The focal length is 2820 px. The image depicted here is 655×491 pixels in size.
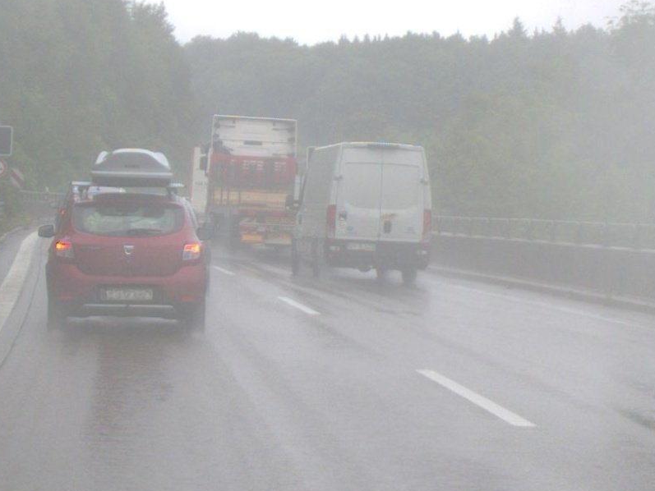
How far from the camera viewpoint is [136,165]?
96.0 feet

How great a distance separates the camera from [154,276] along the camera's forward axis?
28959 mm

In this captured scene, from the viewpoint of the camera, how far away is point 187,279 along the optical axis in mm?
29085

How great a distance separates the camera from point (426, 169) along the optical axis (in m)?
51.0

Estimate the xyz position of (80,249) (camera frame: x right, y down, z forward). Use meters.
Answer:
(-2.57, 0.03, 29.13)

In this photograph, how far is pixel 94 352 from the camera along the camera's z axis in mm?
28893

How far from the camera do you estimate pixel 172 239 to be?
29.0m

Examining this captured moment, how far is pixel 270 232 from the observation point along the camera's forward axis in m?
69.1

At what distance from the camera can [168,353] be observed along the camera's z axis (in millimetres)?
29079

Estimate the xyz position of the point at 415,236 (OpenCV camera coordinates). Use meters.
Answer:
(1.59, -0.17, 50.93)

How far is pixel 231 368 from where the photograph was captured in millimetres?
24299
